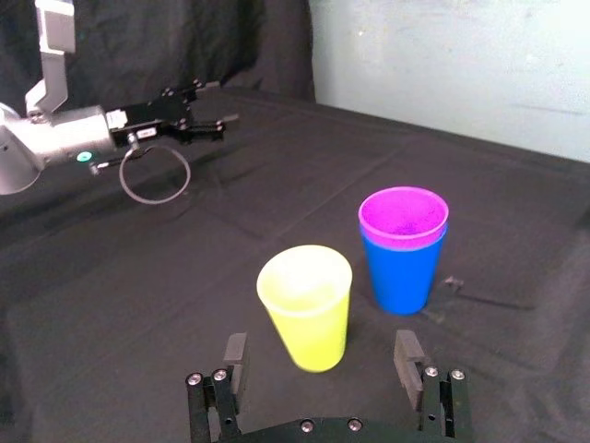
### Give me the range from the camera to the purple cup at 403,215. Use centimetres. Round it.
Close to 30 cm.

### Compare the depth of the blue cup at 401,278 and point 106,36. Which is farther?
Point 106,36 lies farther out.

